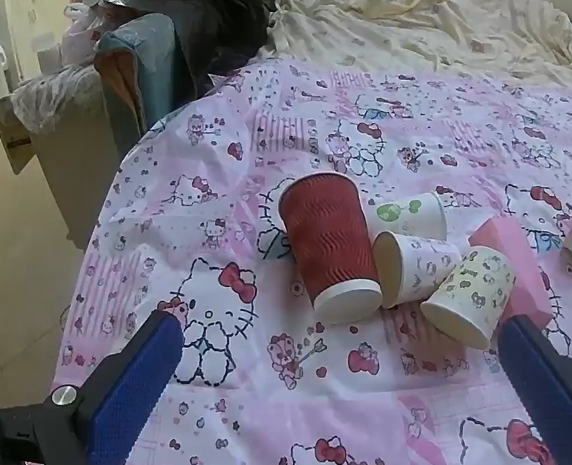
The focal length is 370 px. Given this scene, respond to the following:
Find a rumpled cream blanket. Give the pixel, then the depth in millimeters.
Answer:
[458,26], 1114 millimeters

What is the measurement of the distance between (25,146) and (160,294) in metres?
0.809

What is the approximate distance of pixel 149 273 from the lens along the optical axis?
36.0 cm

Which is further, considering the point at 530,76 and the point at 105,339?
the point at 530,76

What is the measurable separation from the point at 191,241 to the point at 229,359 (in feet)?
0.461

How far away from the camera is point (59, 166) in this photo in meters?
0.768

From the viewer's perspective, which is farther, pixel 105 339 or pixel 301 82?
pixel 301 82

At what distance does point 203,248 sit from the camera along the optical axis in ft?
1.251

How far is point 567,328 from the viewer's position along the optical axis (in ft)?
0.976

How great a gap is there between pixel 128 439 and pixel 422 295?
28.8 centimetres

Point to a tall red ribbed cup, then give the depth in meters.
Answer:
[331, 244], 0.318 meters

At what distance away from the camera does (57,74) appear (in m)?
0.654

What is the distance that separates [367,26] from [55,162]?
3.452 ft

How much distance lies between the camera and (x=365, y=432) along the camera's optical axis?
0.249 metres

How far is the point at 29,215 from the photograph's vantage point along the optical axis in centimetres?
128.9

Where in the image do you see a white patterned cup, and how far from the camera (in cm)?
(413, 266), 30.2 cm

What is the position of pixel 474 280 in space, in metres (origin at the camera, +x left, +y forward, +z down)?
(-0.148, 0.268, 0.040)

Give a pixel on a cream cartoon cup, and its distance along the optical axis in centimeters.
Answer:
(470,293), 26.3 centimeters

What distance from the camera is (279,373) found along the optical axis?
11.49 inches

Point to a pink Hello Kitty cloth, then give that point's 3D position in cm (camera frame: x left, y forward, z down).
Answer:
(337,426), at (-3.4, 25.4, 14.8)

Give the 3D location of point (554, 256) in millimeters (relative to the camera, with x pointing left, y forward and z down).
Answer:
(-324, 369, 35)

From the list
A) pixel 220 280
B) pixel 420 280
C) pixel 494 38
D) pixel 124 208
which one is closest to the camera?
pixel 420 280

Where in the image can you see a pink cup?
(516, 263)
